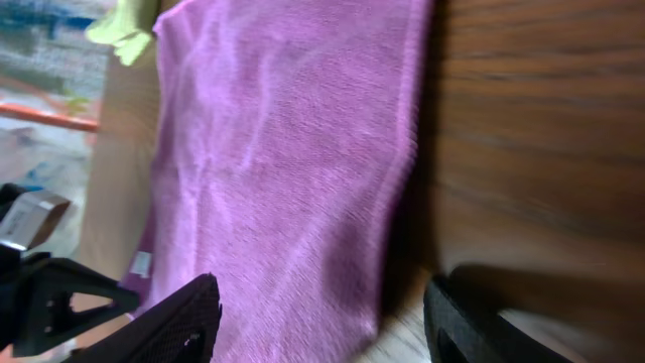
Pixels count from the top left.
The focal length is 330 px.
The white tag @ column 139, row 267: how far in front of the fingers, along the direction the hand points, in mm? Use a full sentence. Along where the gripper points, the separation between its tips and the white tag @ column 139, row 267 is 170 mm.
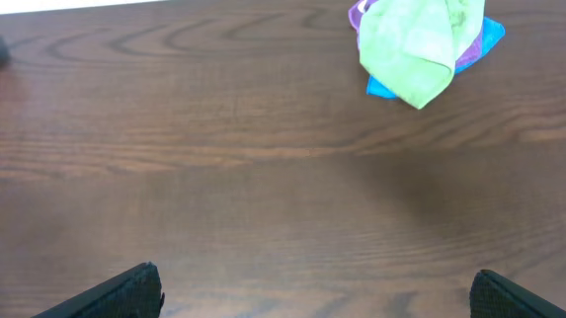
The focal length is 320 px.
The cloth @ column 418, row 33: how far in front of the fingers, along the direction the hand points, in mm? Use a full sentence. Along where the gripper points, the separation between its tips and the cloth @ column 418, row 33 is 411 mm.
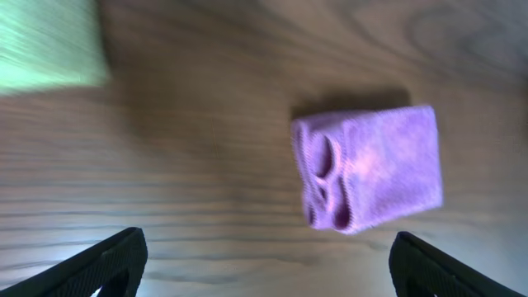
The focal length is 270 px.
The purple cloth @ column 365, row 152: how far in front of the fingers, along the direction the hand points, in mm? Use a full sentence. Along where the gripper points, the separation between its tips and the purple cloth @ column 365, row 152 is 133 mm.
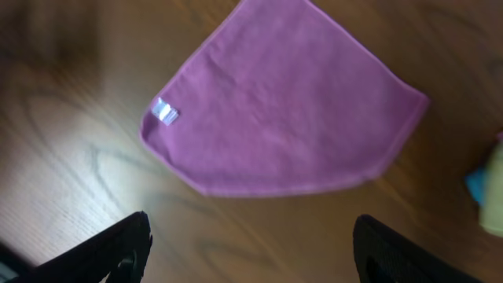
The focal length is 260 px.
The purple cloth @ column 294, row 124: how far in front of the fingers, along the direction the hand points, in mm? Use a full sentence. Along where the gripper points, the separation between its tips and the purple cloth @ column 294, row 124 is 260 mm.
